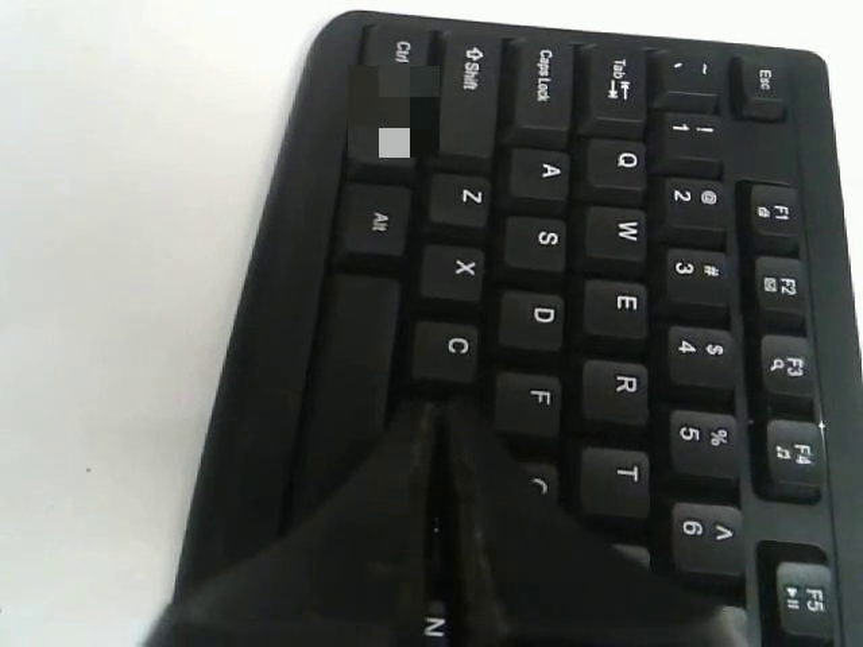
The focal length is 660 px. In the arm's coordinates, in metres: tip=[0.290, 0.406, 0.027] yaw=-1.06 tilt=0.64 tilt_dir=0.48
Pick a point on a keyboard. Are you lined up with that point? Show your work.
Keyboard: at (576, 232)
Spot straight below the gripper: (433, 485)
Error right in the picture ≈ 0.034 m
Error up in the picture ≈ 0.059 m
Picture right, in the arm's axes = (cos(yaw), sin(yaw)) = (cos(-1.06), sin(-1.06)) = (0.489, -0.872)
Picture up, in the arm's axes = (-sin(yaw), cos(yaw)) = (0.872, 0.489)
Move = error right × picture right + error up × picture up = 0.034 × (0.489, -0.872) + 0.059 × (0.872, 0.489) = (0.068, -0.001) m
Target = tip + move = (0.290, 0.406) + (0.068, -0.001) = (0.358, 0.405) m
Distance to move = √(0.068² + (-0.001)²) = 0.068 m
Lined up (within 0.02 m)? 0.068 ≥ 0.02, so no
